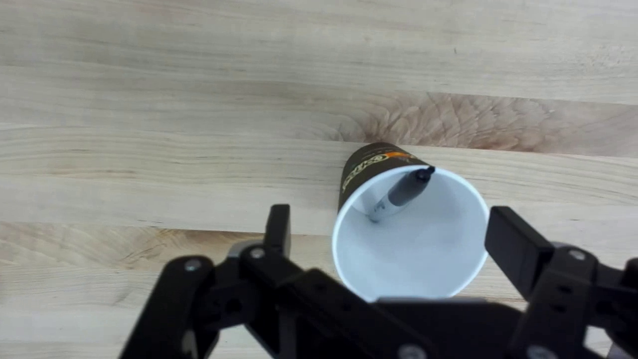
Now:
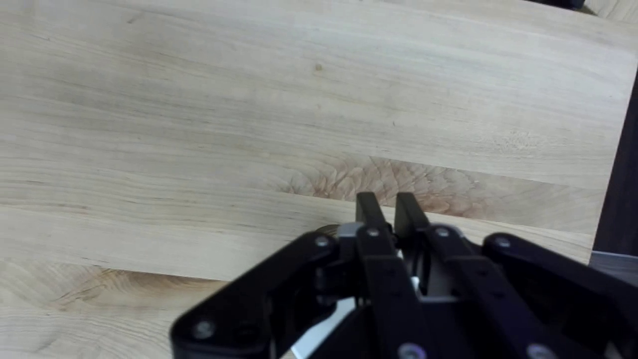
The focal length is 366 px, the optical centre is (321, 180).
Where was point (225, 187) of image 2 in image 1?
[270, 140]
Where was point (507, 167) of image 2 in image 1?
[591, 91]
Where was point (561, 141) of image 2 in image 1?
out of view
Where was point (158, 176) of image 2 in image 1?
[199, 134]
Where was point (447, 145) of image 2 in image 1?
[519, 71]
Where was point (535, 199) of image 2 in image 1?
[621, 125]
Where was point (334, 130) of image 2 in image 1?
[385, 65]
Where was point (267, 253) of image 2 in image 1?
[319, 204]
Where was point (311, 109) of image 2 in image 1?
[358, 43]
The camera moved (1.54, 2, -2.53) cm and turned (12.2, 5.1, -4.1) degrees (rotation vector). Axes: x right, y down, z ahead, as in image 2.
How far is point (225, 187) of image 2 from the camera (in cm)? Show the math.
In image 1: (270, 140)
Lens distortion: small
With the camera's turn undone = (270, 140) rotated by (-12.2, -5.1, 4.1) degrees = (237, 213)
Disparity in y = 213 - 187 = 26 px
Pixels from centre = 213 - 180 = 33 px
Depth = (focal length × move down - pixels from centre × move ahead) / disparity = (366 × 2 - 33 × (-2.53)) / 26 = (732 - (-83.49)) / 26 = 815.49 / 26 = 31.4 cm
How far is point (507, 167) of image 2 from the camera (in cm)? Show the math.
In image 1: (591, 91)
Lens distortion: small
With the camera's turn undone = (591, 91) rotated by (-12.2, -5.1, 4.1) degrees = (541, 190)
Disparity in x = 541 - 507 = 34 px
Pixels from centre = 541 - 321 = 220 px
Depth = (focal length × move right - pixels from centre × move ahead) / disparity = (366 × 1.54 - 220 × (-2.53)) / 34 = (563.64 - (-556.6)) / 34 = 1120.24 / 34 = 32.9 cm
